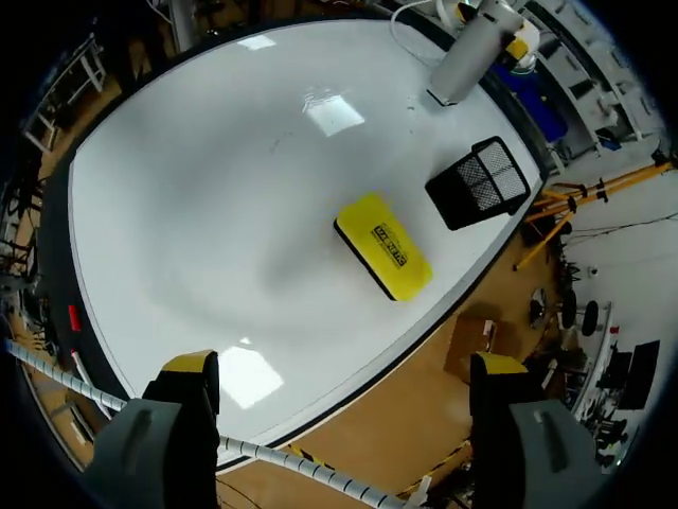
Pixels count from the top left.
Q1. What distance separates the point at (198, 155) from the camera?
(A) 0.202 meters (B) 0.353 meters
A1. A

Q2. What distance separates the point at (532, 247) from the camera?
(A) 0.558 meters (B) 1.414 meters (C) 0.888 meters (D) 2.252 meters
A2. B

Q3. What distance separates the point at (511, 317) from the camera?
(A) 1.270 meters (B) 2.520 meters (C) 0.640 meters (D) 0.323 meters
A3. A

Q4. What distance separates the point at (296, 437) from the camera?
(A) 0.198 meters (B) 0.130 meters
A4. A

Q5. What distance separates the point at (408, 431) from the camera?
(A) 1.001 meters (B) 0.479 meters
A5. A

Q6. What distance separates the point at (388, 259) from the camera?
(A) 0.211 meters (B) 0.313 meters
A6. A

